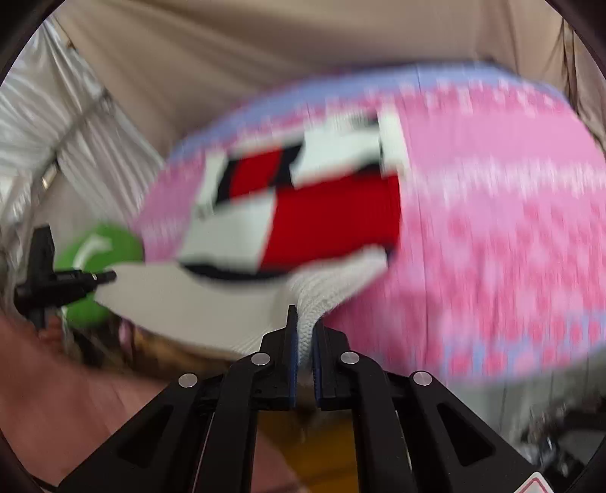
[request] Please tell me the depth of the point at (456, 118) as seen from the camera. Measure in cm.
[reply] Estimated at 35.1 centimeters.
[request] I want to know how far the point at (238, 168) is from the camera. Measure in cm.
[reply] Depth: 49.4 centimeters.
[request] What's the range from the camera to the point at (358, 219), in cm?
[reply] Depth: 33.7 centimeters.
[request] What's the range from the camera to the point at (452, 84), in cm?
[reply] That's 38.3 centimeters.
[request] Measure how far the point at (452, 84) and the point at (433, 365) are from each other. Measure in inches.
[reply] ~24.5 inches
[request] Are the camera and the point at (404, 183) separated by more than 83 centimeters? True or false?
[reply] False.
